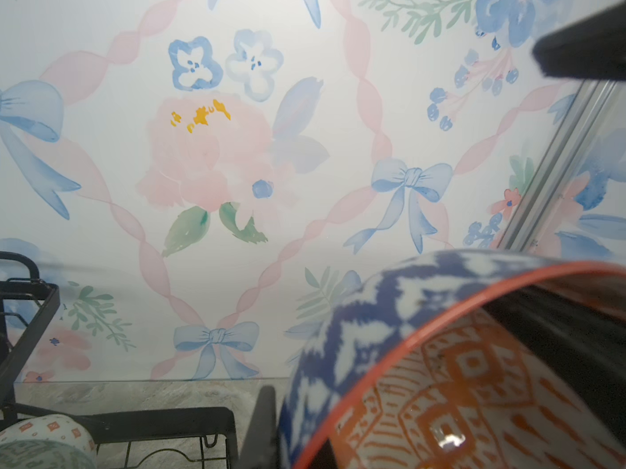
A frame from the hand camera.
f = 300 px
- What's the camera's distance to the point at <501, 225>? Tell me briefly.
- The z-distance from the camera to the point at <501, 225> is 59.9cm.
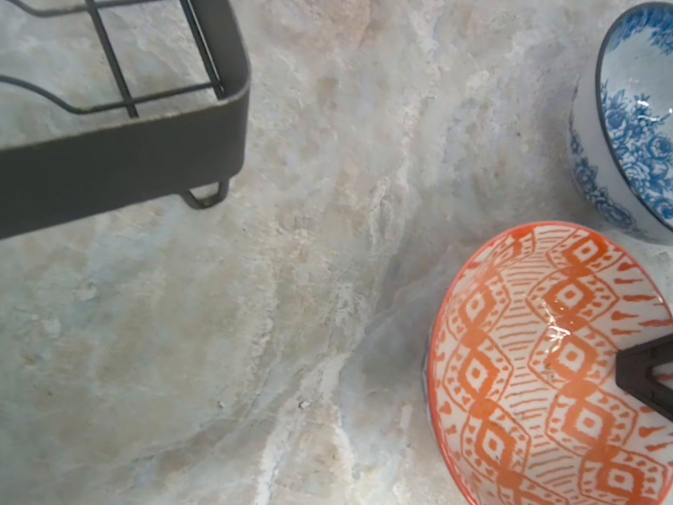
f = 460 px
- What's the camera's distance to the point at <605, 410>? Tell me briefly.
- The z-distance from the camera to the point at <605, 410> is 19.4cm.
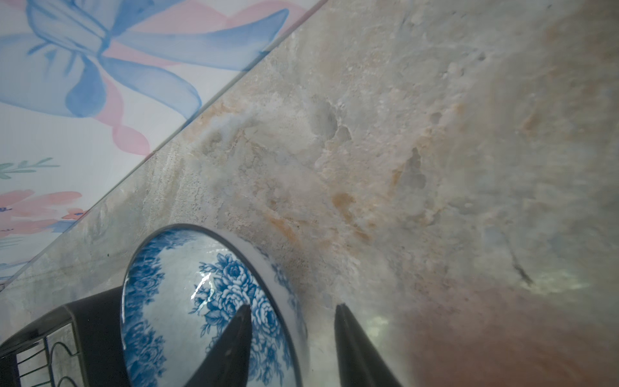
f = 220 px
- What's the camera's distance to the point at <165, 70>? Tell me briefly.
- The z-distance from the camera to the point at <165, 70> is 14.9cm.
